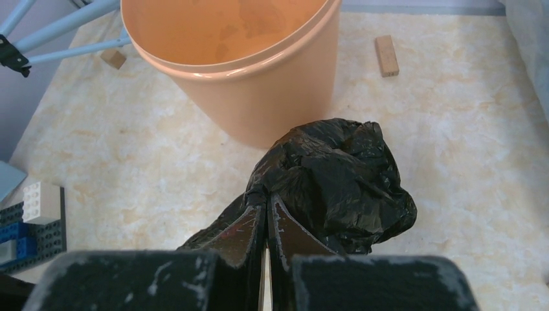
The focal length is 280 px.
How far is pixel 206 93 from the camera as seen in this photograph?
0.944ft

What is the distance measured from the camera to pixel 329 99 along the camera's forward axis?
42.3 cm

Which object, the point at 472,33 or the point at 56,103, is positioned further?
the point at 56,103

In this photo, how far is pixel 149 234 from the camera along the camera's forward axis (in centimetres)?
46.4

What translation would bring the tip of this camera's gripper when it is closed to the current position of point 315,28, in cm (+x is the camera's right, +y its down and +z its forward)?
(4.0, -13.3, 9.5)

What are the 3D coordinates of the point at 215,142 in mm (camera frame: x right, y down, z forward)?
(-104, -26, 497)

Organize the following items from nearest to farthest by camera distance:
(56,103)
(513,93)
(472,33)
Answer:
(513,93) → (472,33) → (56,103)

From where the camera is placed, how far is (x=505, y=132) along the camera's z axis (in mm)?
411

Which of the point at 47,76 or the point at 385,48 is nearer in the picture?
the point at 385,48

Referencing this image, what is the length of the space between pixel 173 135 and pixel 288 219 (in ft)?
1.52

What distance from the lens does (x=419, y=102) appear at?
17.75 inches

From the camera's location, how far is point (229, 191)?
0.46 meters

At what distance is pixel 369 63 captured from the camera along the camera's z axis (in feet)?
1.61

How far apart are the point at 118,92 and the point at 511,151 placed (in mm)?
703

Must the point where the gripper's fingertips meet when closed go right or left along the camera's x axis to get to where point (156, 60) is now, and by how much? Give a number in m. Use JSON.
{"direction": "left", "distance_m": 0.105}

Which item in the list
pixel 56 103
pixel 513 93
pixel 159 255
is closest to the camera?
pixel 159 255

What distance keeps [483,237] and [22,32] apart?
78.1 cm

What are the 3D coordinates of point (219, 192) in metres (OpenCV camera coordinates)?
(-0.091, 0.057, 0.465)

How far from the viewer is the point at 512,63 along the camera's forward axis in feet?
1.46

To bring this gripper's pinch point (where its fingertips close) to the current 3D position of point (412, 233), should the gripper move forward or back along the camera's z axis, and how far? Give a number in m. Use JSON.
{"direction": "forward", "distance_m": 0.241}

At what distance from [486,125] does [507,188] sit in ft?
0.32

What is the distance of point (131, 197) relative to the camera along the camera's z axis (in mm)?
493

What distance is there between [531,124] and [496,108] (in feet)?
0.16

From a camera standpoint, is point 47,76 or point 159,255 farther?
point 47,76

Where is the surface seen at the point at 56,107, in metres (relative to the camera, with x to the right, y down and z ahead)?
(-0.474, -0.107, 0.599)

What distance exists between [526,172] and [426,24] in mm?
292

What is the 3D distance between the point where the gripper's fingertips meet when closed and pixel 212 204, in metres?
0.33
